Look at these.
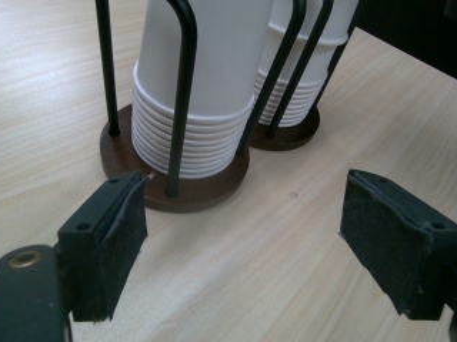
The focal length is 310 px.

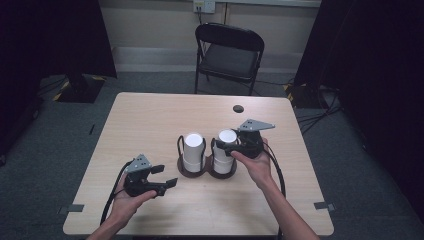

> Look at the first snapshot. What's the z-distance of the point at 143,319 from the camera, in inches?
6.1 inches
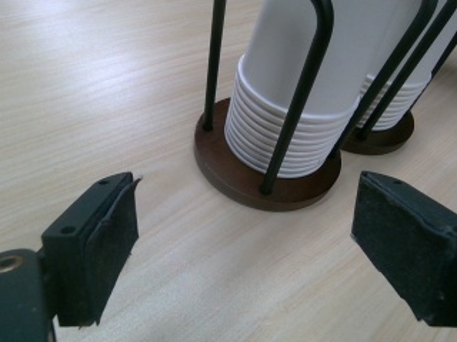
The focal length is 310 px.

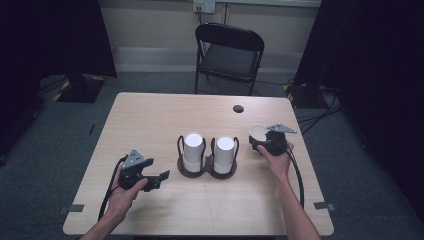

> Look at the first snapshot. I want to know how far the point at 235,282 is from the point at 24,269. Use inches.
5.3 inches
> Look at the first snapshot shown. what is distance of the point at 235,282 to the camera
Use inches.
7.1 inches
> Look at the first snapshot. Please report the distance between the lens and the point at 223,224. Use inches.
8.0 inches
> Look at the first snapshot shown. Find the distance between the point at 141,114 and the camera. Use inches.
7.1 inches
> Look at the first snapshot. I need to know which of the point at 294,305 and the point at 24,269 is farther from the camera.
the point at 294,305
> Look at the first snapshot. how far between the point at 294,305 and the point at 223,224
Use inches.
2.5 inches
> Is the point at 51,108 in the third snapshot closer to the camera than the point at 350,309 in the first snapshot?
no
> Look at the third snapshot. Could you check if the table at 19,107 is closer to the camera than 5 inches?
no
